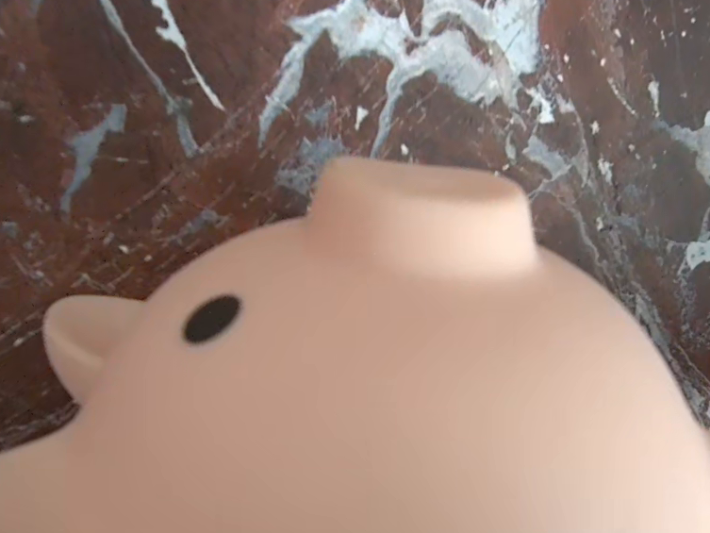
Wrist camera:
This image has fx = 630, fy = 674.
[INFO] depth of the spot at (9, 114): 12.4cm
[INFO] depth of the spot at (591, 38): 18.9cm
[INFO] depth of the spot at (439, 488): 6.1cm
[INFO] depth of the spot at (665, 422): 7.2cm
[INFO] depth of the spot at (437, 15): 16.4cm
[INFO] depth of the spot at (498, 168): 17.6cm
